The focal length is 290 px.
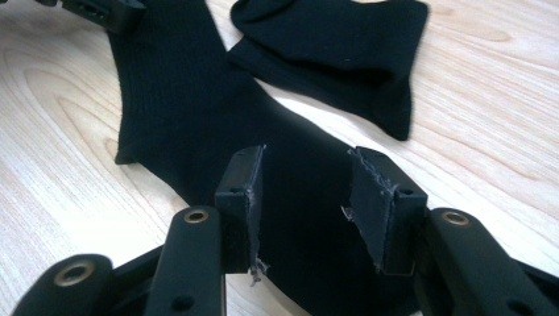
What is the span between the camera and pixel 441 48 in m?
0.194

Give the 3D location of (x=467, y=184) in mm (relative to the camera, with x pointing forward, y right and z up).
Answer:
(153, 102, -14)

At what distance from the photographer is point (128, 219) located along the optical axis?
0.491ft

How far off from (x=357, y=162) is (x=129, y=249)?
0.395 feet

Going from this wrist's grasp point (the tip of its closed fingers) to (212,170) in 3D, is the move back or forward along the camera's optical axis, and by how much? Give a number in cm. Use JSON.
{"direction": "forward", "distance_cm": 4.1}

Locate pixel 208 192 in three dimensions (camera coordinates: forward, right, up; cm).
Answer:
(14.5, -3.5, -1.7)

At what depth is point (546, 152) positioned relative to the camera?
0.160 meters

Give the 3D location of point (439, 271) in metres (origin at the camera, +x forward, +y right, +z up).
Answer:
(0.064, 0.036, -0.025)

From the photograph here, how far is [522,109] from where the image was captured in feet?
0.566

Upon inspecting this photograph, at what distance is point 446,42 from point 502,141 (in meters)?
0.079

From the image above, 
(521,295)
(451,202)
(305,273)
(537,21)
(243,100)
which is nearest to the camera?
(521,295)

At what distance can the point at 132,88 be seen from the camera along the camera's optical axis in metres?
0.181

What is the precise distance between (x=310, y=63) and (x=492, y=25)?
139mm

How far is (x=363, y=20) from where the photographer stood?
18.8 cm

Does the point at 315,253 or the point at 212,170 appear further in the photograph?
the point at 212,170

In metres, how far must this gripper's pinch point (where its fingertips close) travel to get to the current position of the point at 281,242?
0.033

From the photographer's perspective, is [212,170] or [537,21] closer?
[212,170]

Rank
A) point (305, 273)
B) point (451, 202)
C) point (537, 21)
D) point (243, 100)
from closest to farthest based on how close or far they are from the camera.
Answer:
point (305, 273) < point (451, 202) < point (243, 100) < point (537, 21)

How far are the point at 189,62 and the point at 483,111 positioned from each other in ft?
0.615

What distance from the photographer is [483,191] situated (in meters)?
0.152

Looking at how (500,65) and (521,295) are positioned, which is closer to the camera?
(521,295)

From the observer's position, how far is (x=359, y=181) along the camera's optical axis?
0.094 m

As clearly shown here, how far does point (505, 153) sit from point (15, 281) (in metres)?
0.265

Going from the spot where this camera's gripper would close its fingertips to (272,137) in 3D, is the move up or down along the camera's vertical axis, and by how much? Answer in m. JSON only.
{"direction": "up", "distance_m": 0.020}

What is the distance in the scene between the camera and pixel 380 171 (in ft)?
0.273

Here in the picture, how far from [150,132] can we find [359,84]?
126 millimetres

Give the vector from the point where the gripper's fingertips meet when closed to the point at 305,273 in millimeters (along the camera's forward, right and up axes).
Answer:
(2, 2, -38)
